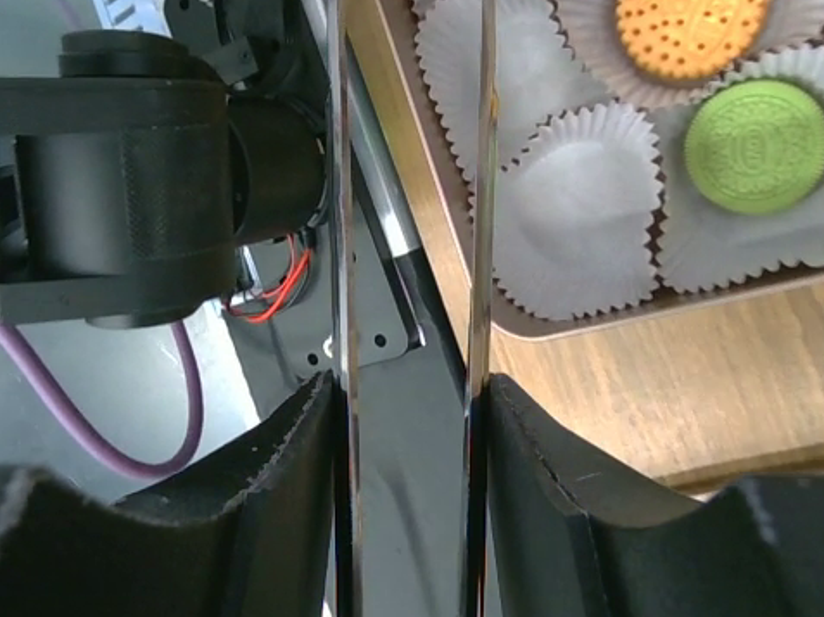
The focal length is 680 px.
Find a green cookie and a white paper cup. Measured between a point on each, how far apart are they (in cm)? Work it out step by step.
Green cookie: at (759, 142), depth ≈ 22.0 cm
White paper cup: at (577, 203), depth ≈ 24.0 cm
Difference in the image plane ≈ 5.8 cm
Depth difference = 24.0 - 22.0 = 2.0 cm
Straight-line distance = √(difference in the image plane² + depth difference²) = √(5.8² + 2.0²) = 6.1 cm
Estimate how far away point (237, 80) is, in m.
0.31
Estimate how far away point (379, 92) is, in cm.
29.3
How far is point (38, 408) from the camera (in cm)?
45.0
